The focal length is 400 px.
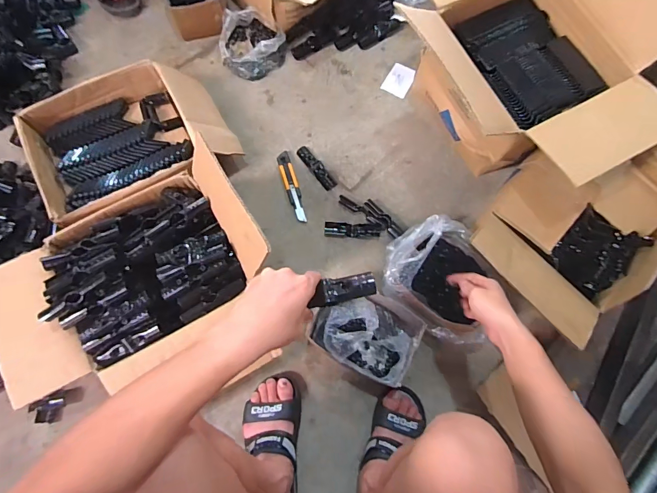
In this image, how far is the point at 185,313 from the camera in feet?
2.418

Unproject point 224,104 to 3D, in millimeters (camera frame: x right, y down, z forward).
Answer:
(-267, -366, 1024)

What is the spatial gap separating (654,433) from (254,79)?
119.0 centimetres

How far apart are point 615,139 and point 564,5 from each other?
33.2 cm

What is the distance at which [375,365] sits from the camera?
0.843 m

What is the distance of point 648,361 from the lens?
2.718ft

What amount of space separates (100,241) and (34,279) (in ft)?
0.403

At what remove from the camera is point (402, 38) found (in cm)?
106.4

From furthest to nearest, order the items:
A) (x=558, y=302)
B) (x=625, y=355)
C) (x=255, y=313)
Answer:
1. (x=625, y=355)
2. (x=558, y=302)
3. (x=255, y=313)

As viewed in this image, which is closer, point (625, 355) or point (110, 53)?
point (625, 355)

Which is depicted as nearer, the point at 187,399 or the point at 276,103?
the point at 187,399

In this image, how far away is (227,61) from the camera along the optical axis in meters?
1.060

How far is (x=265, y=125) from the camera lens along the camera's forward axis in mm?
1015

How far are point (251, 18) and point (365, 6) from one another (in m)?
0.308

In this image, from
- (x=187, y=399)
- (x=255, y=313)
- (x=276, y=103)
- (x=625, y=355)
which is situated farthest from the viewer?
(x=276, y=103)

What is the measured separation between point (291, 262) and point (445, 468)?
0.565 meters

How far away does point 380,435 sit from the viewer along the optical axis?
2.450ft

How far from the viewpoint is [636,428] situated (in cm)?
78.2

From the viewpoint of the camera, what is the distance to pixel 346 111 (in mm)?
1023

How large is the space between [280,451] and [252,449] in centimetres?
5.2

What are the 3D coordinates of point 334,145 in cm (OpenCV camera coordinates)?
(1.6, -25.1, 99.3)

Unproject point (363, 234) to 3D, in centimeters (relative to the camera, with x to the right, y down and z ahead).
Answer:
(8.3, -2.7, 93.1)

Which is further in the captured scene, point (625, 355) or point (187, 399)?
point (625, 355)
